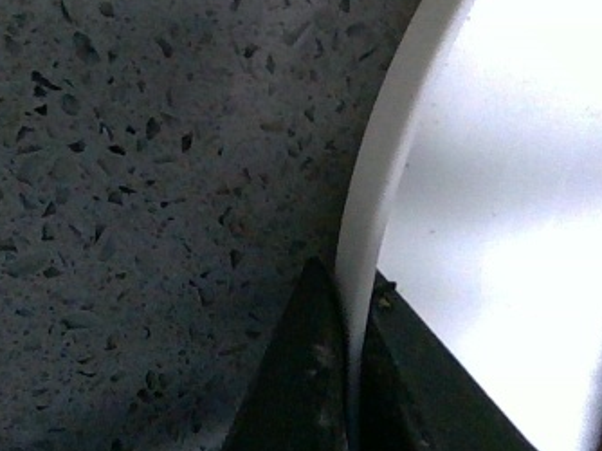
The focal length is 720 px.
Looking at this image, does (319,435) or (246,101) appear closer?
(319,435)

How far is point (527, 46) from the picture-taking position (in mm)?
102

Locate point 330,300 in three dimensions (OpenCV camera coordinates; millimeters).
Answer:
(4, 9, 92)

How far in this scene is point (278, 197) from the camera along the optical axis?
0.321 ft

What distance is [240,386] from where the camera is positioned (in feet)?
0.35

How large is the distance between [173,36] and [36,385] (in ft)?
0.15

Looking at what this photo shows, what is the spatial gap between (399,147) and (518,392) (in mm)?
61

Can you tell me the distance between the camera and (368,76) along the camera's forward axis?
9.9 centimetres

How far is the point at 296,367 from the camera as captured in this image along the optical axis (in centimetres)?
8.0

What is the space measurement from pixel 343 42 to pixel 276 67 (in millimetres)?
11

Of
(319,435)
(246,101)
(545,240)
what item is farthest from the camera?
(545,240)

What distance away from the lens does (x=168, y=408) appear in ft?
0.33

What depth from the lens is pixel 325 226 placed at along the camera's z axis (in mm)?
104

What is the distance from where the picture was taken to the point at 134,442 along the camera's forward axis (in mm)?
99

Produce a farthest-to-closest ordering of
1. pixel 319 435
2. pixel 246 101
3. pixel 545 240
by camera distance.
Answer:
pixel 545 240 → pixel 246 101 → pixel 319 435

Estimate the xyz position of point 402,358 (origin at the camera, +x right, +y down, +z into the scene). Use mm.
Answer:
(11, 14, 80)

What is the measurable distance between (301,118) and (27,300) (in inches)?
1.63

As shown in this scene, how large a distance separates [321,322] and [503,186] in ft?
0.13

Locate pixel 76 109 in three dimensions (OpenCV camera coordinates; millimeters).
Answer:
(-25, -13, 80)

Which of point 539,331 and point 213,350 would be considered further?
point 539,331

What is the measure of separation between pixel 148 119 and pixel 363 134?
3.2cm

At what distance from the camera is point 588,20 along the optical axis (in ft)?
0.34
